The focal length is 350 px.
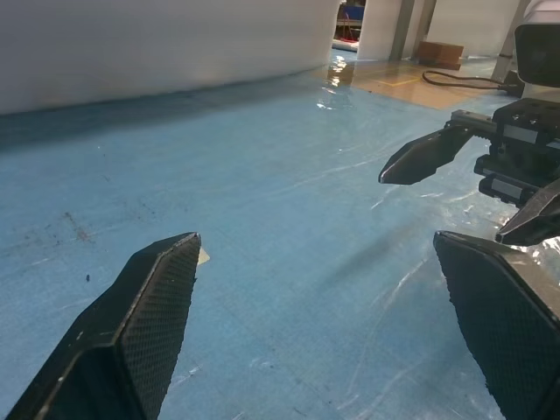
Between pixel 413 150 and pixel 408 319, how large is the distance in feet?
0.35

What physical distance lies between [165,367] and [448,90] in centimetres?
90.3

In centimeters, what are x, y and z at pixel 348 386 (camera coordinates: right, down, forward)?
(3.4, 8.8, 17.4)

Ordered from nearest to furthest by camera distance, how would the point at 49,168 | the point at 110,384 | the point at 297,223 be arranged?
1. the point at 110,384
2. the point at 297,223
3. the point at 49,168

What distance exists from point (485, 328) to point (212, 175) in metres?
0.32

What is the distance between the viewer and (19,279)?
0.22 meters

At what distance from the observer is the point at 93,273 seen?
0.23 metres

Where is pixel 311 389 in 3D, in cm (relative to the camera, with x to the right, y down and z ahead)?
(1.5, 8.8, 17.0)

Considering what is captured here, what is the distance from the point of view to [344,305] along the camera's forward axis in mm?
220

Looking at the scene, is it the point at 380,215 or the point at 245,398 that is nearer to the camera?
the point at 245,398

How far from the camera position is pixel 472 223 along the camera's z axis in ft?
1.02

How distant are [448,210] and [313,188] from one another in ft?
0.43

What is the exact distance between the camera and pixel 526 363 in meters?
0.07

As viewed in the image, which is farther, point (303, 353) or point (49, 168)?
point (49, 168)

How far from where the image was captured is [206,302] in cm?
21.7

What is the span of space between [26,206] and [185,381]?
233 mm

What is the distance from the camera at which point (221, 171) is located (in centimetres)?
37.7

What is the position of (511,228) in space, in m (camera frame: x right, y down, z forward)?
(0.107, 0.007, 0.158)

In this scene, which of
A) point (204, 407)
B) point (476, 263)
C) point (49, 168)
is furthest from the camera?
point (49, 168)

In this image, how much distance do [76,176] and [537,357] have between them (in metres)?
0.39

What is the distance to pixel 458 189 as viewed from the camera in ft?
1.22

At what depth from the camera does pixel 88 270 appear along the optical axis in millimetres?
233
